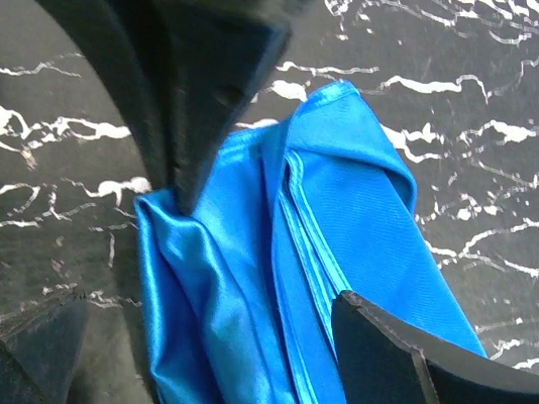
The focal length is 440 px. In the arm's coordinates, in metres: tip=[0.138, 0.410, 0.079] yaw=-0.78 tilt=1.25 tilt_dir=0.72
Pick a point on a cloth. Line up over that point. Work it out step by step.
Cloth: pixel (301, 232)
Where the gripper would land: (192, 317)
Offset right in the picture ≈ 0.057 m
Offset up in the picture ≈ 0.049 m
Picture right, in the arm's axes = (cos(yaw), sin(yaw)) = (cos(-0.78), sin(-0.78)) = (0.711, -0.703)
Picture up, in the arm's axes = (-sin(yaw), cos(yaw)) = (0.703, 0.711)
Move = offset right × picture right + offset up × picture up = 0.057 × (0.711, -0.703) + 0.049 × (0.703, 0.711) = (0.075, -0.005) m
Target = tip + move = (0.138, 0.410) + (0.075, -0.005) = (0.213, 0.405) m
Distance to move = √(0.075² + (-0.005)²) = 0.075 m
Lined up before moving (within 0.02 m)? 0.075 ≥ 0.02, so no
